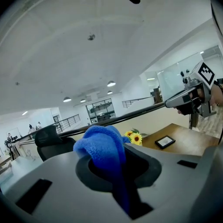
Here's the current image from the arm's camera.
Question: Compute the depth of the spot at pixel <152, 116> in camera coordinates. Report lengths in feet.
Answer: 2.1

Question: Estimate the distance between the camera and the spot at pixel <95, 53>. Report lengths in feet.
Answer: 7.1

Question: quick q: the cloth at <104, 148> under 0.15ft from the cam? True or false?
Answer: false

Question: how far is the cloth at <104, 148> from the spot at pixel <167, 113> in real life
Report lengths in feet.
Answer: 2.9

Question: Depth order question: does the spot at pixel <118, 65> come after the spot at pixel <167, 113> going away from the camera? True or false?
Answer: true

Question: hey which is further back, the spot at pixel <108, 147> or the spot at pixel <62, 89>
Answer: spot at pixel <62, 89>

Question: Could you work out the distance between the spot at pixel <152, 116> and the spot at pixel <95, 53>, in feet?
Answer: 10.2

